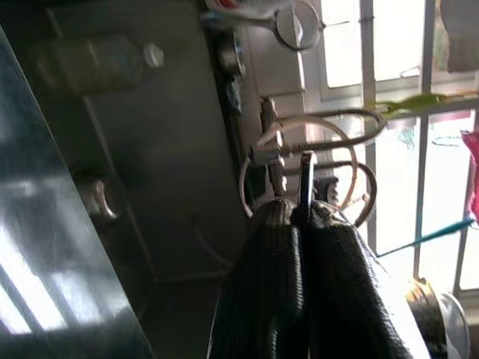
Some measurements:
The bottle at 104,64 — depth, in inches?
18.0 inches
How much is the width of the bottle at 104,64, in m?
0.075 metres
